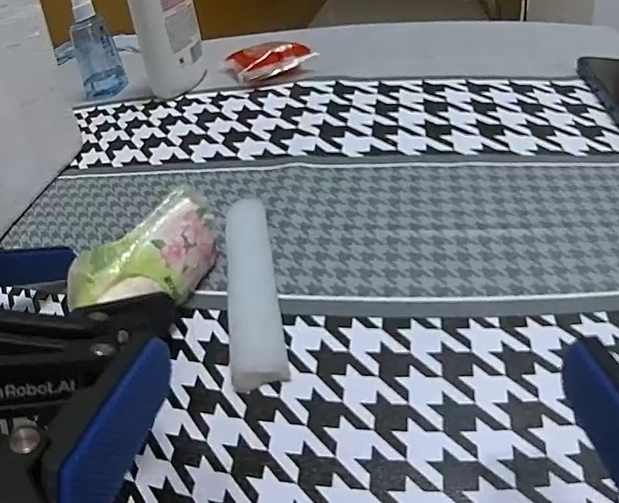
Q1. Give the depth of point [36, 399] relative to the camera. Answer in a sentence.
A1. The camera sees point [36, 399] at a depth of 5in.

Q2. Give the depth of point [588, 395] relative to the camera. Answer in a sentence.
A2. The camera sees point [588, 395] at a depth of 4in.

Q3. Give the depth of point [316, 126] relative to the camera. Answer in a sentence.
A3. The camera sees point [316, 126] at a depth of 13in.

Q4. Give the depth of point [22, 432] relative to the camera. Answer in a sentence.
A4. The camera sees point [22, 432] at a depth of 3in.

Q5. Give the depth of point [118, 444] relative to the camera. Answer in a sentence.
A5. The camera sees point [118, 444] at a depth of 3in.

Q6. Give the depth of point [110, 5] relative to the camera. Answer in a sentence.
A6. The camera sees point [110, 5] at a depth of 54in.

